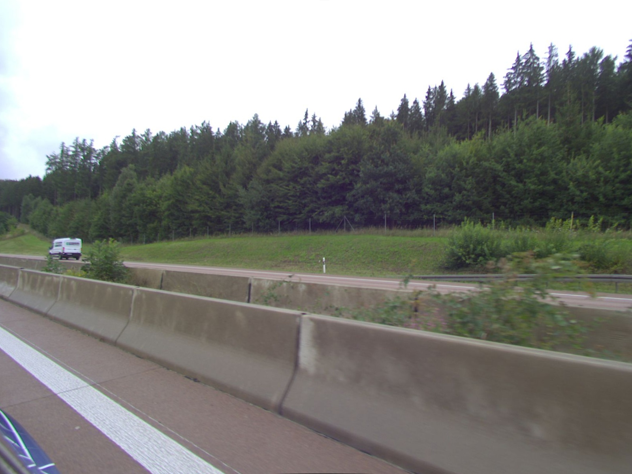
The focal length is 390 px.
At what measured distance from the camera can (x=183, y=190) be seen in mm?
67118

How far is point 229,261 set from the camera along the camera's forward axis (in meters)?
42.5

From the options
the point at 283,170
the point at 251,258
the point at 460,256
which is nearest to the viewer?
the point at 460,256

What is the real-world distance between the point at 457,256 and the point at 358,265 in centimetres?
821

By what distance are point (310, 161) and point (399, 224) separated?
12984 mm

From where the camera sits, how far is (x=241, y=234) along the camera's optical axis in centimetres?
5176

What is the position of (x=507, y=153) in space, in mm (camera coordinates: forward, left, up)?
(34004, -16730, 7078)

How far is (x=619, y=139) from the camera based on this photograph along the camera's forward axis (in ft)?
94.6

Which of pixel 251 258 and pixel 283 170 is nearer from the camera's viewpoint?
pixel 251 258

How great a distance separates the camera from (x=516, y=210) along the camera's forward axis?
32.9 metres

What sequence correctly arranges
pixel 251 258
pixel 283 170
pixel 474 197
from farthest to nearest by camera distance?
pixel 283 170 > pixel 251 258 > pixel 474 197

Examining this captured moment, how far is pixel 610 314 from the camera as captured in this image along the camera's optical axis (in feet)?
29.0

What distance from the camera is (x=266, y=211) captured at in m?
50.6

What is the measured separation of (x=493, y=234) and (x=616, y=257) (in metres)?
6.43

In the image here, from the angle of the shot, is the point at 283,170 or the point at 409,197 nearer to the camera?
the point at 409,197

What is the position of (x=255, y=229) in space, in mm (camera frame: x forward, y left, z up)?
(52102, 7923, 954)

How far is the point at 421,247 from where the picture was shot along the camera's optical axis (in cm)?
3047

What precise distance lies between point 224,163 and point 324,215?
24.7 m

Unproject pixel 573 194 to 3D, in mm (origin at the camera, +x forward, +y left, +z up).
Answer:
(29149, -19382, 3140)

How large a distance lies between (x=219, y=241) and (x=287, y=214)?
385 inches

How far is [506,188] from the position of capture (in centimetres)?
3287

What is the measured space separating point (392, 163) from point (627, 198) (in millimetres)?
19179

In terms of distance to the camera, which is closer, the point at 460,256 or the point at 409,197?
the point at 460,256
